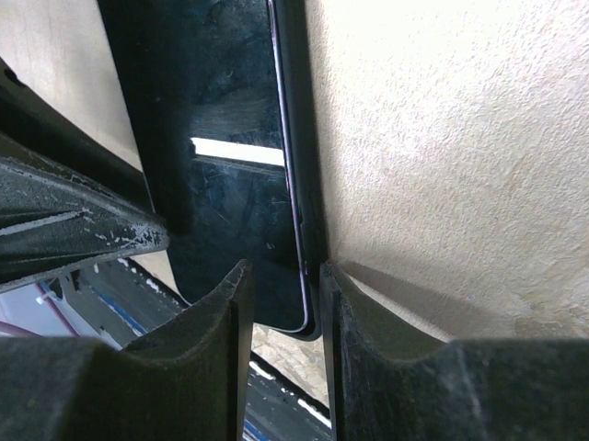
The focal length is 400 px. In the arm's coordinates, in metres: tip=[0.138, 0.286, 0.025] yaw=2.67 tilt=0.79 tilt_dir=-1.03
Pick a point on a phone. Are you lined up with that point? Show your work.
Phone: pixel (211, 55)
Going straight down, the gripper lands at: (293, 263)
Error right in the picture ≈ -0.032 m
Error up in the picture ≈ 0.072 m
Picture right, in the arm's axes = (cos(yaw), sin(yaw)) = (cos(2.67), sin(2.67)) = (-0.891, 0.454)
Picture up, in the arm's axes = (-sin(yaw), cos(yaw)) = (-0.454, -0.891)
Move = error right * picture right + error up * picture up = -0.032 * (-0.891, 0.454) + 0.072 * (-0.454, -0.891) = (-0.004, -0.079) m
New position = tip + move = (0.138, 0.286) + (-0.004, -0.079) = (0.134, 0.207) m
Distance to move = sqrt((-0.004)^2 + (-0.079)^2) = 0.079 m
Lined up (within 0.02 m)? 0.079 >= 0.02, so no
